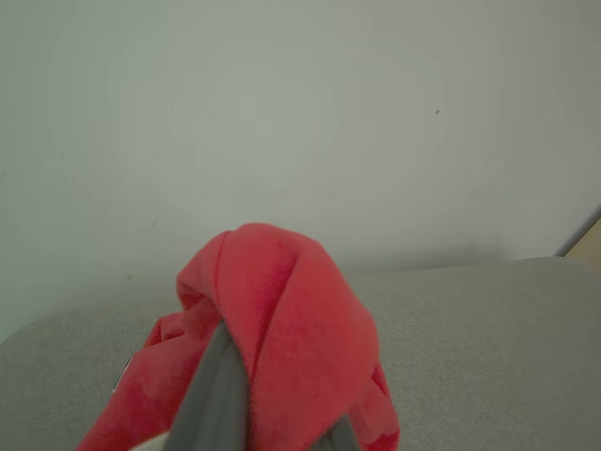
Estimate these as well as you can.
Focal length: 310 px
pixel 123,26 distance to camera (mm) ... 243
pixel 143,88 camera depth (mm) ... 272
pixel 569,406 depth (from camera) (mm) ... 276
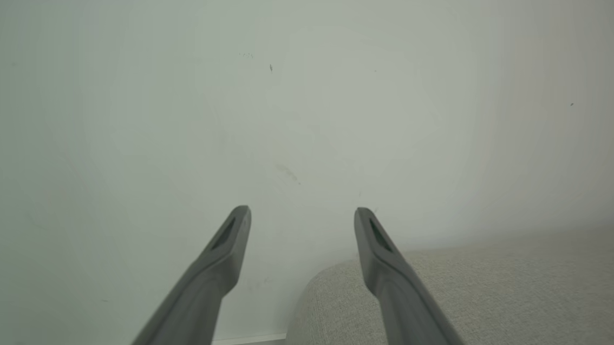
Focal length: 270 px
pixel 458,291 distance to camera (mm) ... 273
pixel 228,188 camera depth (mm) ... 442
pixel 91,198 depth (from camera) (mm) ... 414
